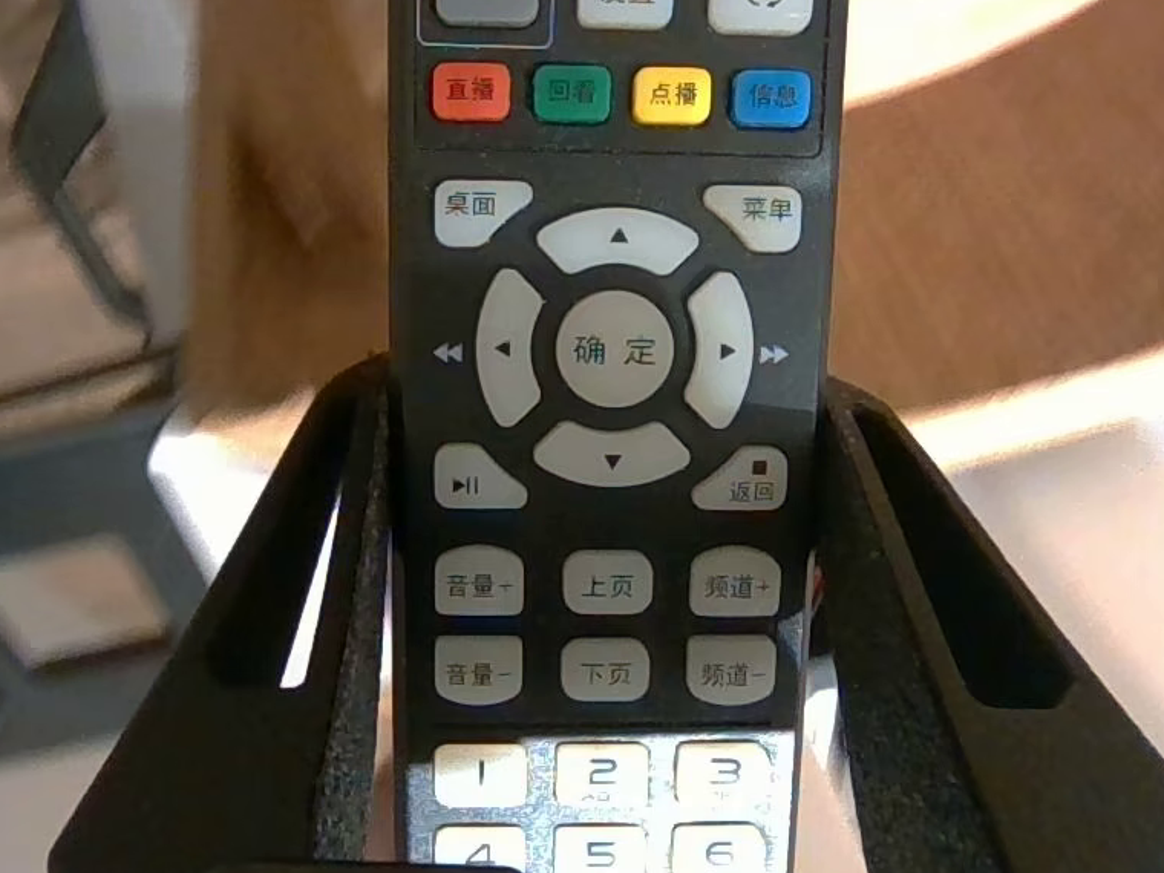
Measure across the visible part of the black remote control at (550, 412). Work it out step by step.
Physical size ≈ 4.3 cm
Opposite edges: (395, 412), (817, 412)
Size in pixels = 817 − 395 = 422 px
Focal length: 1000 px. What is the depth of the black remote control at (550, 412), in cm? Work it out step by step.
Distance = focal length × physical size / size in pixels = 1000 × 4.3 / 422 = 10.2 cm
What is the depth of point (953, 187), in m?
0.244
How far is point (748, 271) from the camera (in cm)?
10.0
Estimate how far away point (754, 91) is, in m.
0.098
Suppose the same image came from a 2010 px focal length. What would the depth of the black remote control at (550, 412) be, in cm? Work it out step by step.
Distance = focal length × physical size / size in pixels = 2010 × 4.3 / 422 = 20.5 cm
